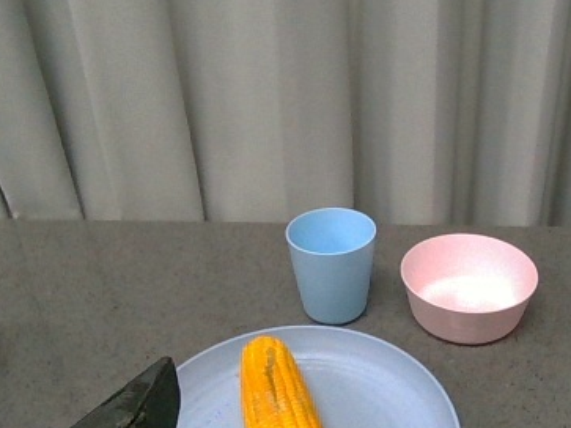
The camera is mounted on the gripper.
Q: Is the gap between the camera and the spot at 169,274 smaller than 30 cm? Write 1 for yes and 0 for no.
A: 0
Q: distance from the spot at 395,232 to the spot at 554,339? Reply in plain English.
A: Going straight from the spot at 395,232 to the spot at 554,339 covers 23.4 cm.
Q: how far away is the spot at 18,107 from the camera in this shot
Reply in plain English.
A: Measured from the camera, the spot at 18,107 is 69.3 cm away.
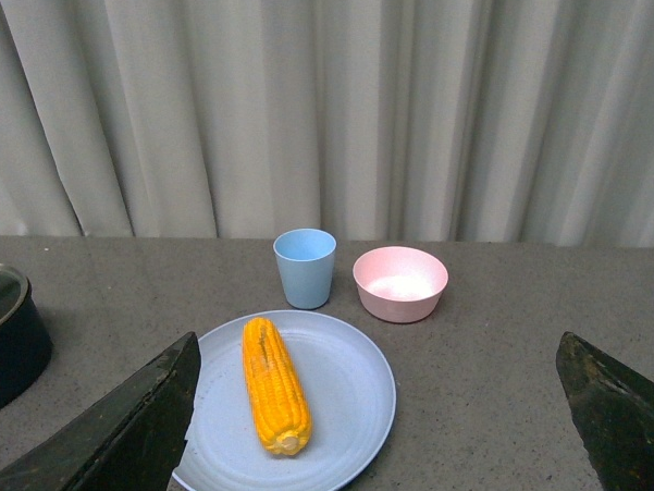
Q: Is the gap between the camera and the spot at 458,215 smaller than 30 cm? Write 1 for yes and 0 for no.
A: 0
Q: distance from the spot at 458,215 to the spot at 206,436? Reply in plain English.
A: Going straight from the spot at 458,215 to the spot at 206,436 covers 51.9 cm.
Q: how far away is the spot at 459,388 from the camera in this shot
Reply in plain English.
A: Measured from the camera, the spot at 459,388 is 44.5 cm away.
